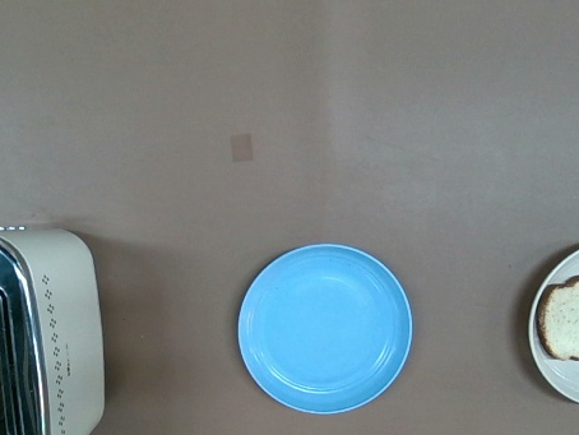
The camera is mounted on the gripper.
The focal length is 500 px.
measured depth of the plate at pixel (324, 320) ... 579 millimetres
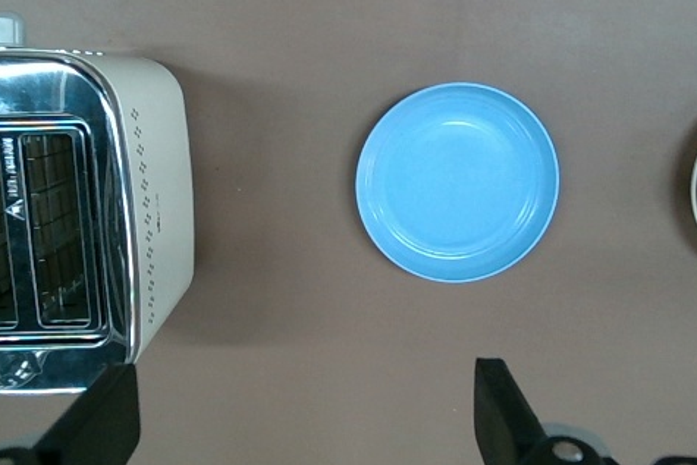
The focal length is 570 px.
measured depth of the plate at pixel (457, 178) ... 568 millimetres
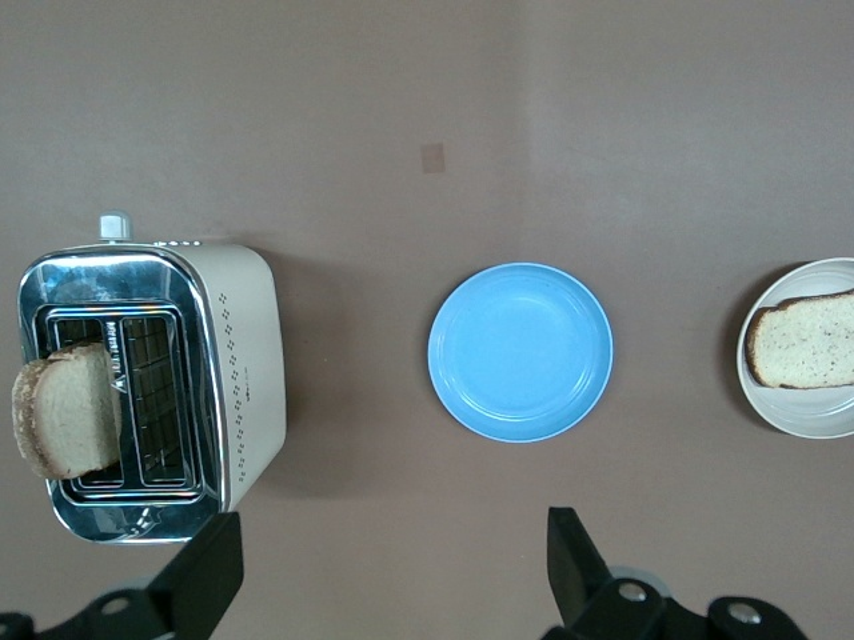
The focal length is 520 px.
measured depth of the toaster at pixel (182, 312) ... 394 millimetres
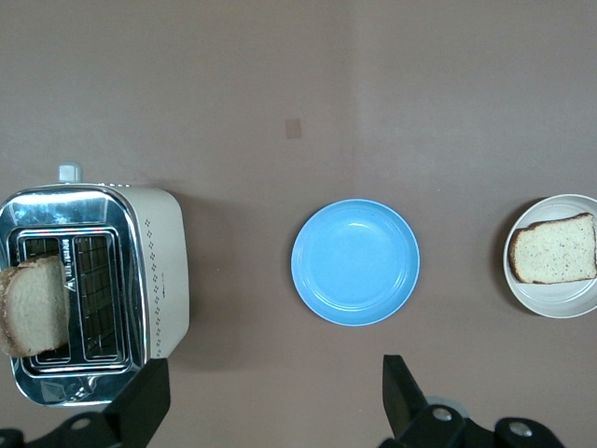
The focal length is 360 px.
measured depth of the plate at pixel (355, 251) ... 570 millimetres
